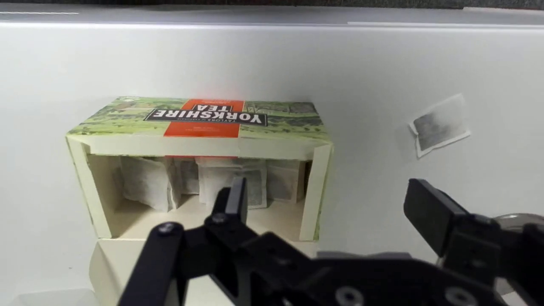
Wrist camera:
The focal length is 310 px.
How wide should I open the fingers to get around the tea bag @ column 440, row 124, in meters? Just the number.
0.072
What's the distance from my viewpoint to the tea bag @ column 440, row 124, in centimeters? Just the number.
42.3
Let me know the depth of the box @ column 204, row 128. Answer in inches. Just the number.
11.6
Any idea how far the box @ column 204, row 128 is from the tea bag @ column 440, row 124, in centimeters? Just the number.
32.0
